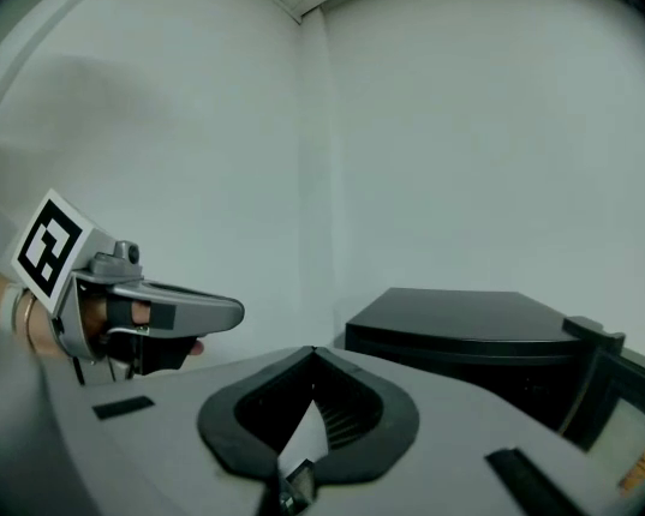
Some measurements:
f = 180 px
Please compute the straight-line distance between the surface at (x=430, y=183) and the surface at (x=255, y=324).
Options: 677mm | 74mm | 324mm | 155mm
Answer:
677mm
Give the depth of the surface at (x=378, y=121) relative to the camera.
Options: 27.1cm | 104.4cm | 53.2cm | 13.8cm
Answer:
53.2cm
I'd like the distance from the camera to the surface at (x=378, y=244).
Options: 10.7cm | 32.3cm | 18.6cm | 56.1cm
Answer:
56.1cm
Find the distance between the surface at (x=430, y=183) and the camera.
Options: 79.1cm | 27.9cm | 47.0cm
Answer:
47.0cm
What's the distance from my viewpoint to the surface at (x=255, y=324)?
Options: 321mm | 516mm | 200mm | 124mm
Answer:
516mm
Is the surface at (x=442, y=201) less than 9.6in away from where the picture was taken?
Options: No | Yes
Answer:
No
